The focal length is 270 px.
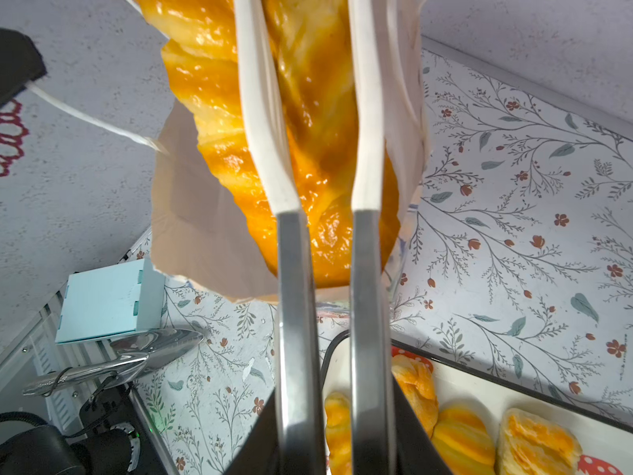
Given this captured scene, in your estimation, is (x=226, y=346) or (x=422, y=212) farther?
(x=226, y=346)

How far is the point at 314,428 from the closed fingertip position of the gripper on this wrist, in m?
0.037

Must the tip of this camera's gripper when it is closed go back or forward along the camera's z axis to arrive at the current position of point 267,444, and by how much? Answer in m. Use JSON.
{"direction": "back", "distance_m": 0.031}

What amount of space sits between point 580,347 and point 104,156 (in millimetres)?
712

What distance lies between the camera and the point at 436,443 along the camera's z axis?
268 millimetres

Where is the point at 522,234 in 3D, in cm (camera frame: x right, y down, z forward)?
(26.7, -0.4, 32.1)

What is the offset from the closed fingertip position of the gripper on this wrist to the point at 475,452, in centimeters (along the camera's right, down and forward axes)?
(14.8, 14.7, 15.5)

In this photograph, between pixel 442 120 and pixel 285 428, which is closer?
pixel 285 428

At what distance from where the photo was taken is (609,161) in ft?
1.016

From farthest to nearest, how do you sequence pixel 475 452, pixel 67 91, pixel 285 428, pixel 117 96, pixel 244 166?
pixel 117 96, pixel 67 91, pixel 475 452, pixel 244 166, pixel 285 428

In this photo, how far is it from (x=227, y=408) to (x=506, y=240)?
0.431 meters

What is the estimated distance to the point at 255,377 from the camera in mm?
381

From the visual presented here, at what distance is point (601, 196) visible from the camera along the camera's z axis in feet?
0.994

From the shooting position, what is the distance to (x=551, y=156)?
33.4cm

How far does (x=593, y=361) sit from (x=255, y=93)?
40.7 centimetres

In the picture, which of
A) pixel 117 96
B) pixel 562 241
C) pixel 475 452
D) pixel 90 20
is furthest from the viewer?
pixel 117 96

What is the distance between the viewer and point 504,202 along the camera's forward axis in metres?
0.337

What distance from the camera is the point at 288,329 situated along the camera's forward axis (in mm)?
63

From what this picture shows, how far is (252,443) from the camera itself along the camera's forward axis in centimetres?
6.5

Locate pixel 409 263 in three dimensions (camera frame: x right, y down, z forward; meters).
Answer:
(0.129, 0.032, 0.356)

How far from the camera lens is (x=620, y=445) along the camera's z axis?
241 millimetres

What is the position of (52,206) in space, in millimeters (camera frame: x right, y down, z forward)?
(-417, -47, 458)

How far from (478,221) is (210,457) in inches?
18.28

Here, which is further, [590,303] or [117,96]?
[117,96]

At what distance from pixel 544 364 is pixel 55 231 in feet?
2.413

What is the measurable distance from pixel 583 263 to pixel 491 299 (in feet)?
0.371

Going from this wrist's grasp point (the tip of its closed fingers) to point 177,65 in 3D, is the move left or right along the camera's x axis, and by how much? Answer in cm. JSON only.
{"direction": "left", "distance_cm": 6.9}
